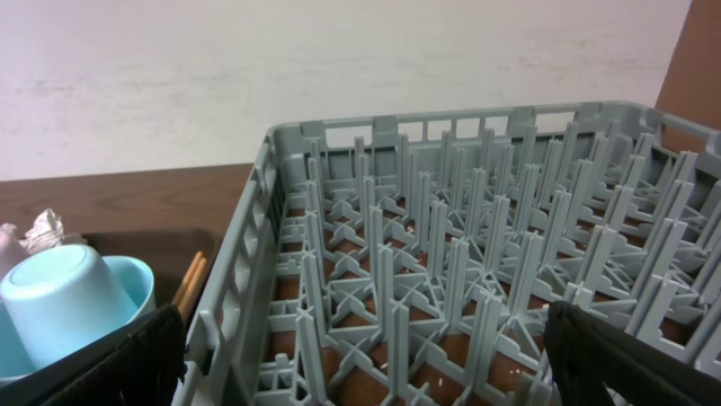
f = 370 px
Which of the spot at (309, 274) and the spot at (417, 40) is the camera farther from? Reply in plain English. I'd go with the spot at (417, 40).
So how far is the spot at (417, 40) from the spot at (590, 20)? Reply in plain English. The distance is about 25.7 cm.
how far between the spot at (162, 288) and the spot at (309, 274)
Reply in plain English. ~18.9 cm
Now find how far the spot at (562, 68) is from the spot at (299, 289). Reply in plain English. Best guess: 52.2 cm.
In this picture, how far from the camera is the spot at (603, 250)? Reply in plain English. Roughly 28.6 cm from the viewpoint.
